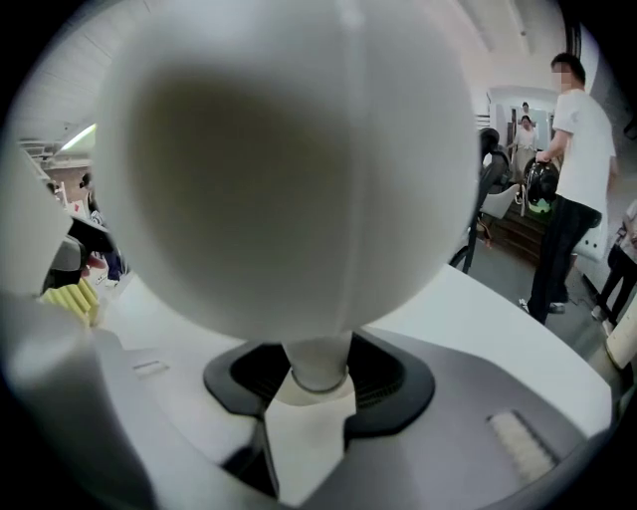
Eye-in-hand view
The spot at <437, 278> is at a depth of 22 centimeters.
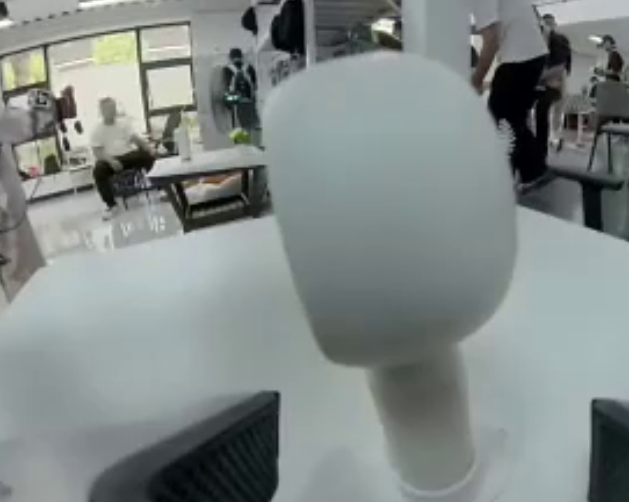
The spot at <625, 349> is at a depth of 15 centimeters.
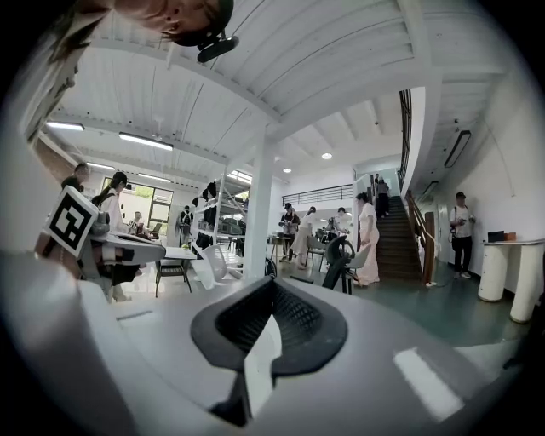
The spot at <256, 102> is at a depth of 138 centimeters.
